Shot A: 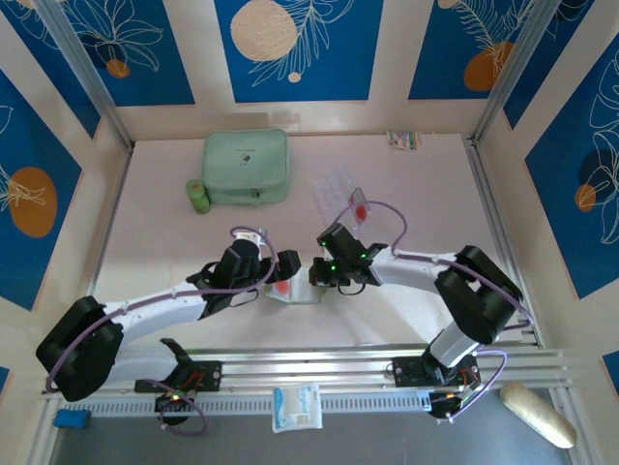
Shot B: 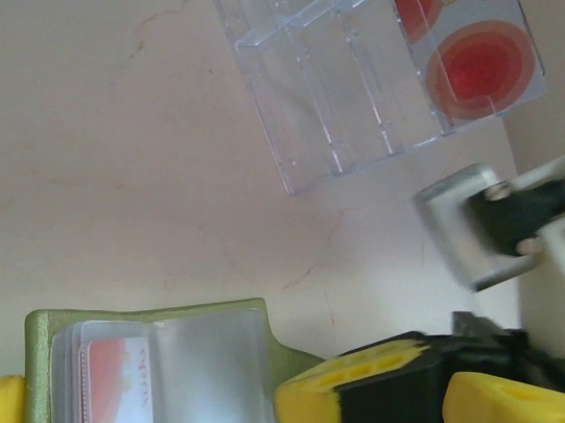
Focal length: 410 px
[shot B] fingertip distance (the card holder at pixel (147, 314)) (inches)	3.6
